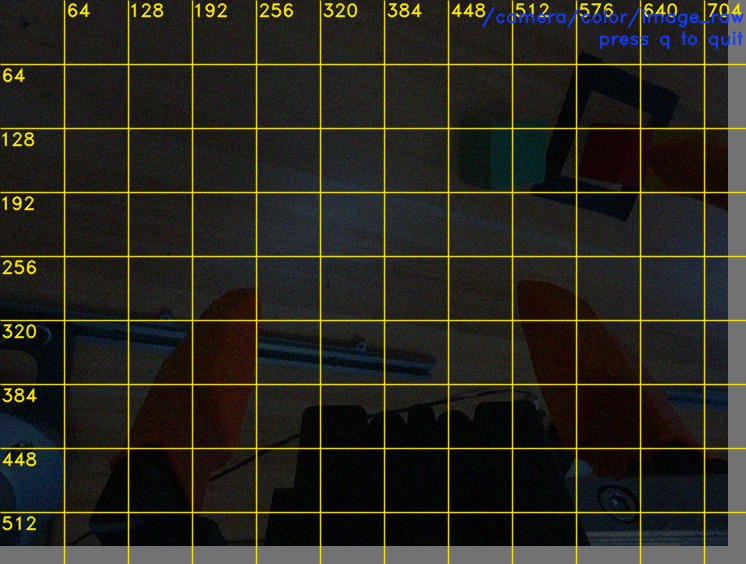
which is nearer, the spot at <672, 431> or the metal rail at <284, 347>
the spot at <672, 431>
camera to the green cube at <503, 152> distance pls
27.5 centimeters
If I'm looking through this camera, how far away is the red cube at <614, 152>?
31.2 centimeters
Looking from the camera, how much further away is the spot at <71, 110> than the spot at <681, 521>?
17.4 centimeters
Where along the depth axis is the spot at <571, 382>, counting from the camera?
10.5 centimeters
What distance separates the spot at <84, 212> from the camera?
25.8 centimeters
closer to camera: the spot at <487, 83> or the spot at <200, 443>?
the spot at <200, 443>
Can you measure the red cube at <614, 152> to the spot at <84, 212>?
34.7 centimeters
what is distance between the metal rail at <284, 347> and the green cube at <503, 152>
19.2 centimeters
